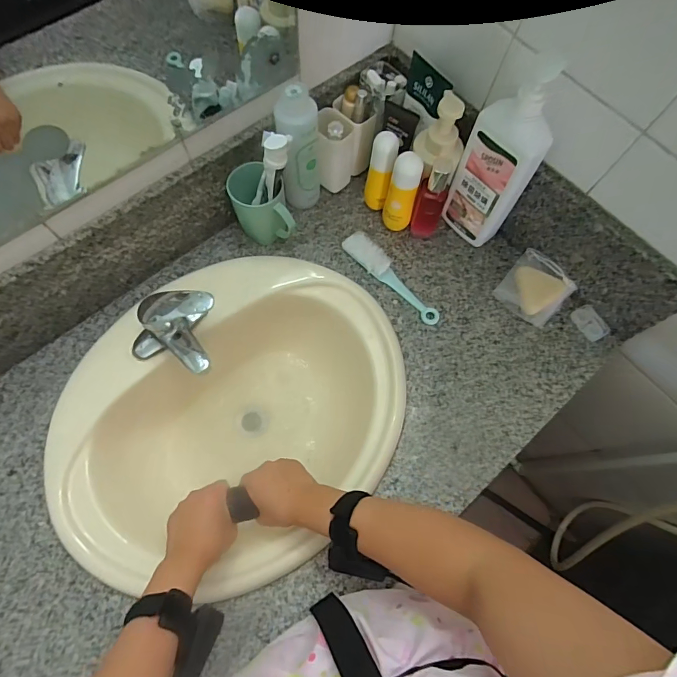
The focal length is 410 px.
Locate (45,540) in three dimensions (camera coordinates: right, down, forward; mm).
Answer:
(-384, 264, 542)

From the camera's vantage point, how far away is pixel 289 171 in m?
0.648

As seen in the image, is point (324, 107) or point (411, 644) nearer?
point (411, 644)

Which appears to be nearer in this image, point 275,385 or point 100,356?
point 100,356

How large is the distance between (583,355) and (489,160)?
33.1 centimetres

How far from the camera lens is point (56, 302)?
1.920ft

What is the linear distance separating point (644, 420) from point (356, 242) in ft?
2.032

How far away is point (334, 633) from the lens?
1.295ft

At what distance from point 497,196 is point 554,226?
10.0 cm

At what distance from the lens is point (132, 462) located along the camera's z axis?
0.636m

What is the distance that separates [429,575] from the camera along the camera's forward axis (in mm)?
375

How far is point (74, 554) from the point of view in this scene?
528 mm

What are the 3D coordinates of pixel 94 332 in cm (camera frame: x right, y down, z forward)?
(-38.1, -0.9, 64.7)

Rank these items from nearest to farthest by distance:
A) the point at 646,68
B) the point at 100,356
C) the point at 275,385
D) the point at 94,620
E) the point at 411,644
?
the point at 411,644, the point at 646,68, the point at 94,620, the point at 100,356, the point at 275,385

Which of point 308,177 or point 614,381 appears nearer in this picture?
point 308,177

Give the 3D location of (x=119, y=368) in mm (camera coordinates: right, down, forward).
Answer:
(-323, 45, 610)

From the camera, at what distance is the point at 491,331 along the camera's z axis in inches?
26.08

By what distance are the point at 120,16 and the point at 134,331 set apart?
708 millimetres

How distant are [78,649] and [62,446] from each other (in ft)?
0.818

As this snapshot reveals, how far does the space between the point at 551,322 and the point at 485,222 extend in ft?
0.628

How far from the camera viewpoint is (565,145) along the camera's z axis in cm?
56.0

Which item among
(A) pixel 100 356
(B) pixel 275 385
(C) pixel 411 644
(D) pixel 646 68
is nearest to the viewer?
(C) pixel 411 644

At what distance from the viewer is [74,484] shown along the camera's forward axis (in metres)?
0.558
